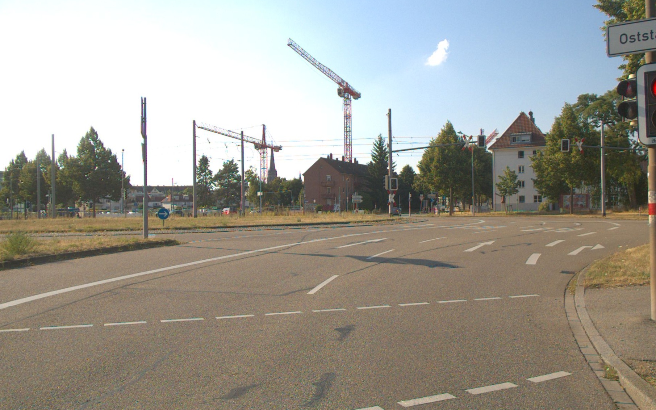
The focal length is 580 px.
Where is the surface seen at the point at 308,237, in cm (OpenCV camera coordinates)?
(-81, 131, 2465)

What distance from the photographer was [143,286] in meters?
10.8

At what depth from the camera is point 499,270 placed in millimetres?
13307

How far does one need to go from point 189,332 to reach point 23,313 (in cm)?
292

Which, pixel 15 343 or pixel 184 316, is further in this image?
pixel 184 316

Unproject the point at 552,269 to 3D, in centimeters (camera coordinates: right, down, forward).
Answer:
(522, 143, 1351)

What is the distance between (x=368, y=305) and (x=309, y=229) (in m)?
22.3

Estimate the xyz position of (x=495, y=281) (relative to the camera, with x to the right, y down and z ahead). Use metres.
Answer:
(3.31, 1.44, 11.52)

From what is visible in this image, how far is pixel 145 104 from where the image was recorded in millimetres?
21527

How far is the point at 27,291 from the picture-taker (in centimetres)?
1027

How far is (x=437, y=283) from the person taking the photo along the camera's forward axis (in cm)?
1135

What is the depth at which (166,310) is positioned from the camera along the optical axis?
27.9 feet

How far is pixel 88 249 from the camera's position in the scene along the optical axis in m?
17.2

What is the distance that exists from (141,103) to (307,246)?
289 inches

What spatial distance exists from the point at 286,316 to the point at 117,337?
2227 mm

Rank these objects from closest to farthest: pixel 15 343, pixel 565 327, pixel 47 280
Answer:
pixel 15 343 < pixel 565 327 < pixel 47 280

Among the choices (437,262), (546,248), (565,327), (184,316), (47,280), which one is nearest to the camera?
(565,327)

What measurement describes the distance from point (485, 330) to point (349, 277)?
514 cm

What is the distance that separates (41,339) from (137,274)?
20.2 ft

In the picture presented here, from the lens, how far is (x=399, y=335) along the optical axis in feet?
22.5

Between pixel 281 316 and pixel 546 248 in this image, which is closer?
pixel 281 316

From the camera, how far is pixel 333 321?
25.1ft
